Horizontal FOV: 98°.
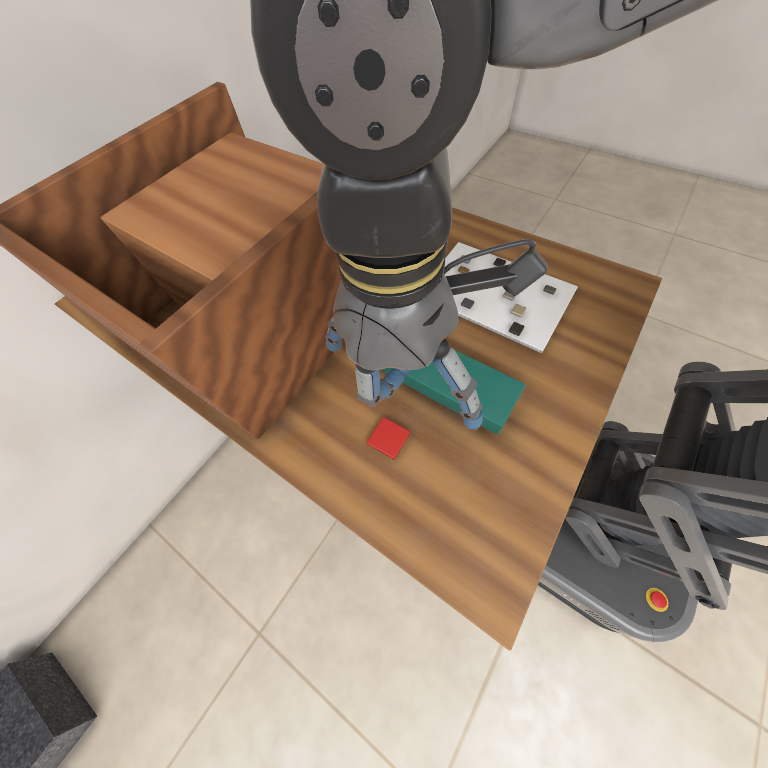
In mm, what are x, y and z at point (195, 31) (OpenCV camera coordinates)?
(-365, -683, 644)

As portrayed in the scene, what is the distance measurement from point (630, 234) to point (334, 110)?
7.077 ft

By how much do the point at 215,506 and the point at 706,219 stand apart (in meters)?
2.657

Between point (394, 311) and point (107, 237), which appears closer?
point (394, 311)

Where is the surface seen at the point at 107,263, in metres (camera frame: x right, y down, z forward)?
(-0.408, -0.178, 0.491)

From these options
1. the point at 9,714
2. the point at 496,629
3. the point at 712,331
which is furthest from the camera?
the point at 712,331

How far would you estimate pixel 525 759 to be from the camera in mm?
841

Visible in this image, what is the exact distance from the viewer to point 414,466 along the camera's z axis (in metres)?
0.431

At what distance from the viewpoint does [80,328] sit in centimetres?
71.8

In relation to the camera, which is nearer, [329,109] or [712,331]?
[329,109]

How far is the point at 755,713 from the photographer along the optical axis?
85.2cm

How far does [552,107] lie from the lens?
2032 millimetres

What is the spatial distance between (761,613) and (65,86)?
78.66 inches

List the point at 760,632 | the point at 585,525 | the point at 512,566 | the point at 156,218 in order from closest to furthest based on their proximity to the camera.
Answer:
the point at 512,566 < the point at 156,218 < the point at 585,525 < the point at 760,632

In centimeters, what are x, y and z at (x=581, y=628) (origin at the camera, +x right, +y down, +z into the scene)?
(56.9, 70.4, 95.7)

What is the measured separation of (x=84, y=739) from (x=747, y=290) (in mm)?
2873

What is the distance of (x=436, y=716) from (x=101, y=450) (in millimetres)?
1145

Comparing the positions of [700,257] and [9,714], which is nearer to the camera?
[9,714]

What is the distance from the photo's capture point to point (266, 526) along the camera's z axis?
1.145 m

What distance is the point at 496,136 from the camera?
215.0 cm

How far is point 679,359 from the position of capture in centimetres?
134.4

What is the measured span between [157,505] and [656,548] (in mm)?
1511

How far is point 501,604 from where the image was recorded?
355 mm
